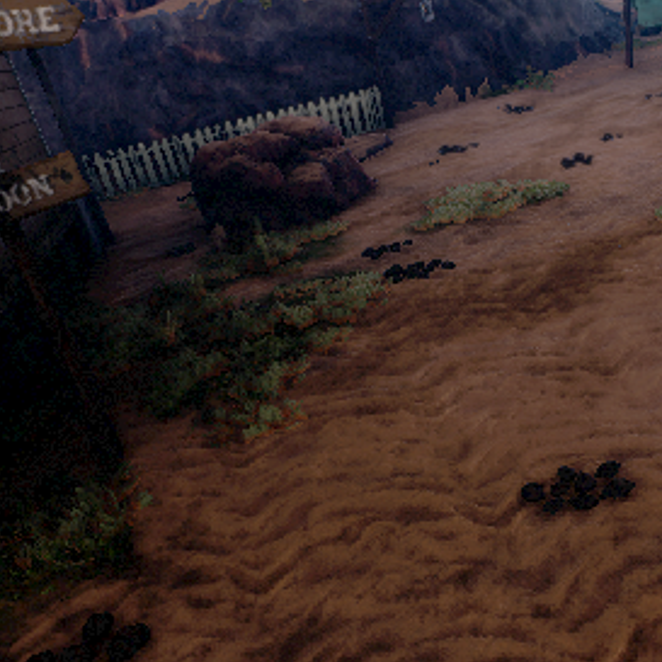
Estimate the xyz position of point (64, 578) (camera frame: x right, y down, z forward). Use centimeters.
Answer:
(-160, 153, 473)

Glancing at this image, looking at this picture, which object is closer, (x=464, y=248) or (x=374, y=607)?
(x=374, y=607)

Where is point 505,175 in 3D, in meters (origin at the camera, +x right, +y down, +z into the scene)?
(2.82, -2.32, 12.68)

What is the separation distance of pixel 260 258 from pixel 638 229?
4770 mm

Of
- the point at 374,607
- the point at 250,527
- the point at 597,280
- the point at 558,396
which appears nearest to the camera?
the point at 374,607

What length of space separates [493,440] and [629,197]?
6.04 metres

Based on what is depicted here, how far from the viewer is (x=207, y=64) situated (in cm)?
2236

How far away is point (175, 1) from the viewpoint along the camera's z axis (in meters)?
23.7

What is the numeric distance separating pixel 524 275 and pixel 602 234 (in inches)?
54.7

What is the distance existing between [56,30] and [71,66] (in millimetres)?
18851

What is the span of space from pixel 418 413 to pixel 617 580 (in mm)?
2297

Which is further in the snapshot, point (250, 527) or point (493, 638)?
point (250, 527)

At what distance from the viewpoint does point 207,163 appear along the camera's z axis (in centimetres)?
1349

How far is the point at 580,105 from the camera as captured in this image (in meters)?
17.8

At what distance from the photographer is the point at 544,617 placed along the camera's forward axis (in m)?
3.48

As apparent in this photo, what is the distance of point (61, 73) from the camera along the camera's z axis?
75.1ft

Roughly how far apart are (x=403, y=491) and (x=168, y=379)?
319 cm

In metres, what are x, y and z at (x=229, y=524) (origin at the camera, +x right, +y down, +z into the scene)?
(-0.62, 1.24, 4.84)

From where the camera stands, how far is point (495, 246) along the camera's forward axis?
9.26 meters

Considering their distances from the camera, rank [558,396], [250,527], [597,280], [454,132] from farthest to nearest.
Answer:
[454,132] → [597,280] → [558,396] → [250,527]

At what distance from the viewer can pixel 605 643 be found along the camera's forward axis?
3.19 metres

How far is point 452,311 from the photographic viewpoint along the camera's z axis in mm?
7453

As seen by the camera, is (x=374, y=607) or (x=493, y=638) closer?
(x=493, y=638)
